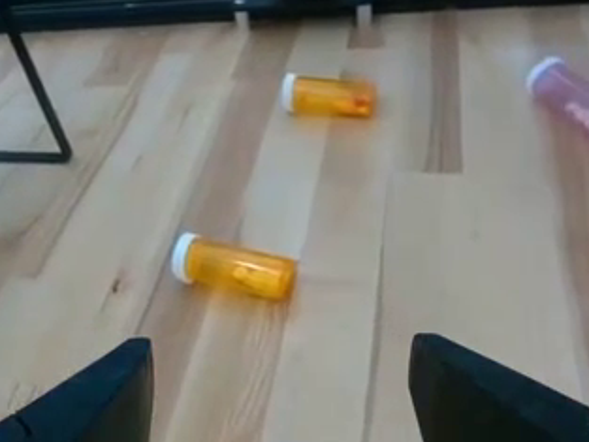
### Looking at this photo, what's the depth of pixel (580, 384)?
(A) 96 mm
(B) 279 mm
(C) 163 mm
B

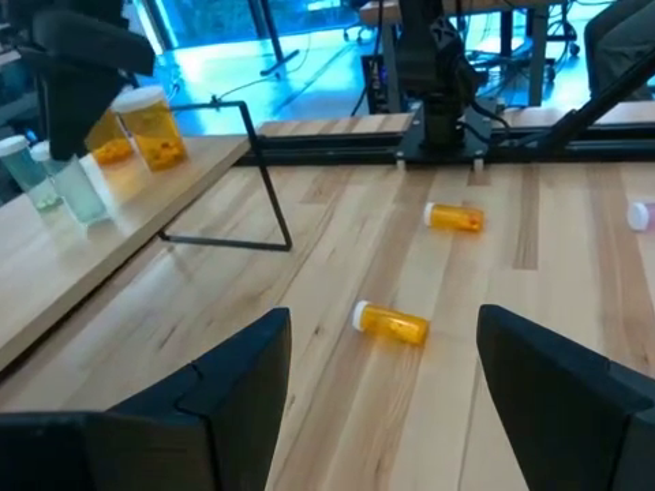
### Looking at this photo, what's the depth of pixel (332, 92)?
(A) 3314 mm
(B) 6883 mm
A

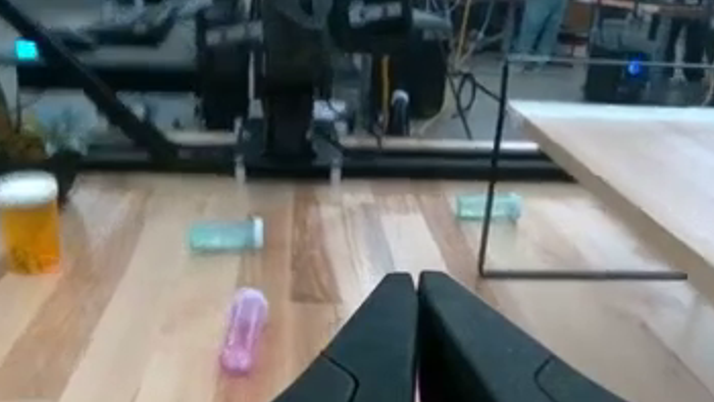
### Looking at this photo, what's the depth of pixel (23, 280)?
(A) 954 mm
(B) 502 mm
B

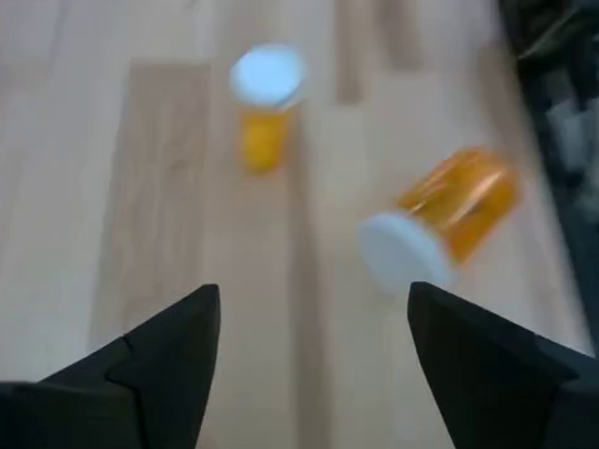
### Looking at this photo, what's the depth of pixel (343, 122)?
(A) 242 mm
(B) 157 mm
A

